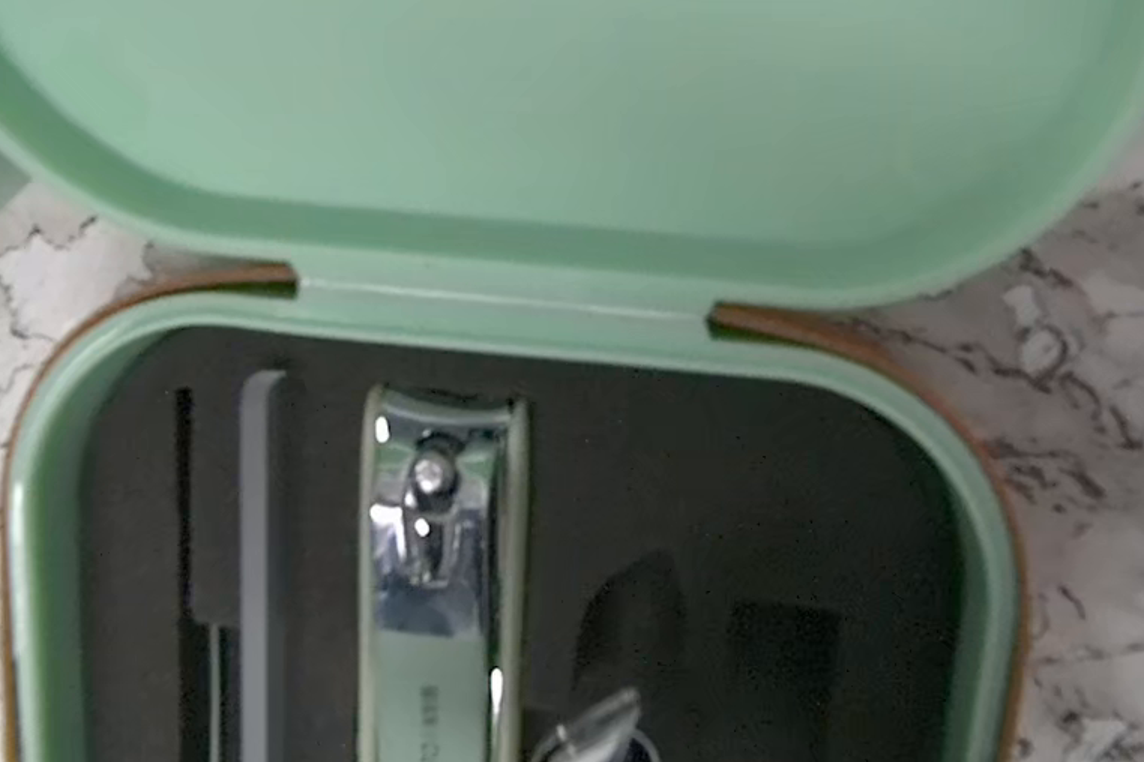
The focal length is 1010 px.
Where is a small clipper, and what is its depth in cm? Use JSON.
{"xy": [442, 474], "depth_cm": 10.8}
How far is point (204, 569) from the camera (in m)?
0.116
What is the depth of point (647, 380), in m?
0.105
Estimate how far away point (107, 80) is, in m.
0.083
